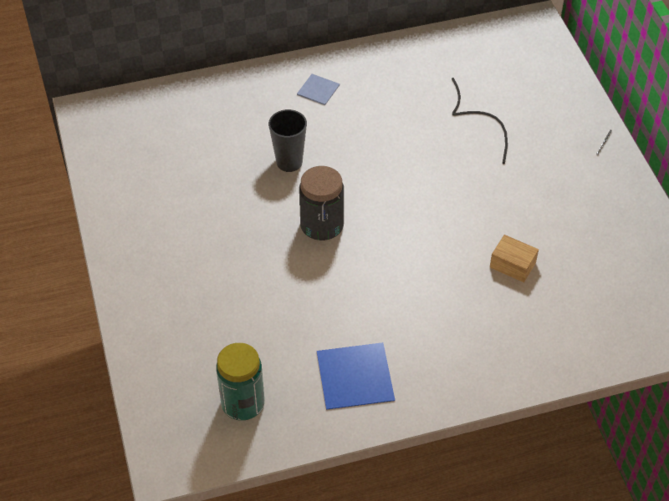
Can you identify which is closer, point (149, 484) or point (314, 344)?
point (149, 484)

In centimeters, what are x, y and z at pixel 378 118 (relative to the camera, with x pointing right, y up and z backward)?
(8.1, 24.4, -228.5)

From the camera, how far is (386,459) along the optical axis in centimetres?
282.3

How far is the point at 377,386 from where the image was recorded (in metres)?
1.925

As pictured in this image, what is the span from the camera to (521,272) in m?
2.036

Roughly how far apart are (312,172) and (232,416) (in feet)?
1.425

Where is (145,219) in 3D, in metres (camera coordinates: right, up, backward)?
(-0.327, 0.054, -2.138)

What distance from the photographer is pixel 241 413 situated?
73.55 inches

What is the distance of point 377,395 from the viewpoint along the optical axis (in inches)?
75.40

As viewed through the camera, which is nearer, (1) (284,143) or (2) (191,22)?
(1) (284,143)

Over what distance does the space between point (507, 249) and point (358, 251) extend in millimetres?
251

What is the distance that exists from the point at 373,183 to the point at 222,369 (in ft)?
1.768

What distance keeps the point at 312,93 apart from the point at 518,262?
550mm

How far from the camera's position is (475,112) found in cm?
228.9

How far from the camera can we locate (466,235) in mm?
2114

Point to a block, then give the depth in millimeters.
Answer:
[513, 258], 2036 millimeters

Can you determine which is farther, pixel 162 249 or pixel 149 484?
pixel 162 249

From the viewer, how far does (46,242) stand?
3214mm

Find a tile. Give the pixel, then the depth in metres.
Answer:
[354, 376], 1.937 metres
